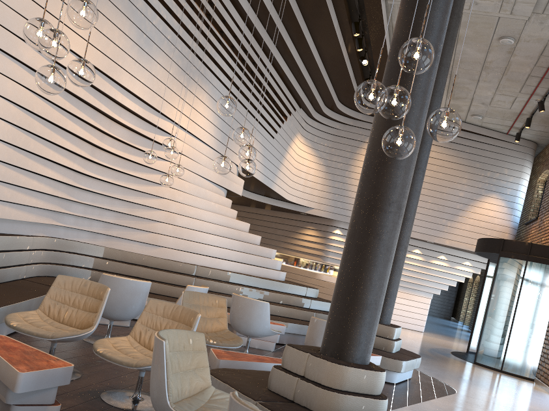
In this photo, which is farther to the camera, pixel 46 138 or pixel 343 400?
pixel 46 138

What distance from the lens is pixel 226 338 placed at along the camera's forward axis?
5923 millimetres

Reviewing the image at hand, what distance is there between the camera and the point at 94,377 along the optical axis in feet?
15.5

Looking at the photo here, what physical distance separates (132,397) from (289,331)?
4.67 metres

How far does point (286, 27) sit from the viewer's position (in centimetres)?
1127

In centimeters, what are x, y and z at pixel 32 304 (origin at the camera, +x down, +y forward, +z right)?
(100, 578, -245)

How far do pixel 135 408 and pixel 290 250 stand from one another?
1383 cm

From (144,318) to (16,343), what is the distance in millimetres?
1043

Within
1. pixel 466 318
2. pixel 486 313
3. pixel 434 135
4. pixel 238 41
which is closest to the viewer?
pixel 434 135

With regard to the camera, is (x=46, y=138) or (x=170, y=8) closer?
(x=46, y=138)

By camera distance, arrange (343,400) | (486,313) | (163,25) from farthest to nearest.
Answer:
(486,313) > (163,25) > (343,400)

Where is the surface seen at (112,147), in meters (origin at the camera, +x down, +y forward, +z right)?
(-0.73, 7.55, -2.08)

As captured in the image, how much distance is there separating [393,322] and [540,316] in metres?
6.46

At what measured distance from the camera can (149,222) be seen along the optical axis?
28.2 feet

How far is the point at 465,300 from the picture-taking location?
29.6 metres

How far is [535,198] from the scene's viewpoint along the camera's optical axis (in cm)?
1673

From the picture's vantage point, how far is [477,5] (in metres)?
9.62

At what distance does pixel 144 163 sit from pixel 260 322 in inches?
114

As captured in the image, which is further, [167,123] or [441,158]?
[441,158]

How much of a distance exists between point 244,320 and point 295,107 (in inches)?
345

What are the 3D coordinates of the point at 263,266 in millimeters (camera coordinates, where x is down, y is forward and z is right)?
(1080, 10121, -196)

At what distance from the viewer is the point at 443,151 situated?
54.1ft

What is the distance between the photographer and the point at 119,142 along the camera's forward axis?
302 inches
